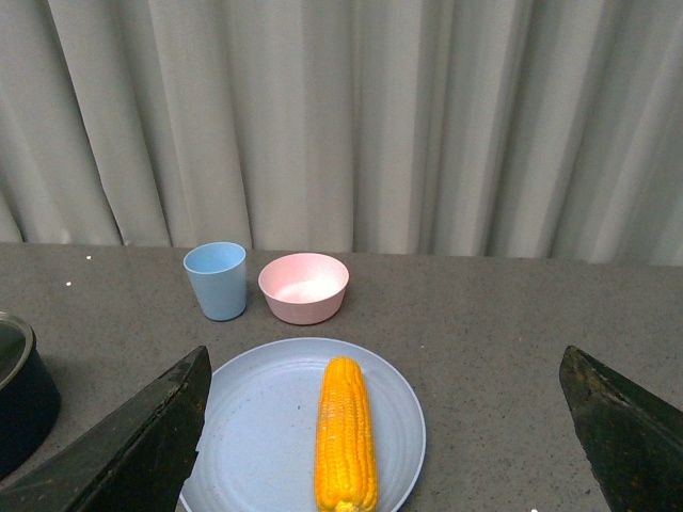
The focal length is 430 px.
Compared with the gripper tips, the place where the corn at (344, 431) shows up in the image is lower.
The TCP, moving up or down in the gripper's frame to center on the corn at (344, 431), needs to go 0.230 m down.
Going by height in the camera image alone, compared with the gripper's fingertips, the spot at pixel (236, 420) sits lower.
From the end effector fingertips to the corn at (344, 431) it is 0.279 m.
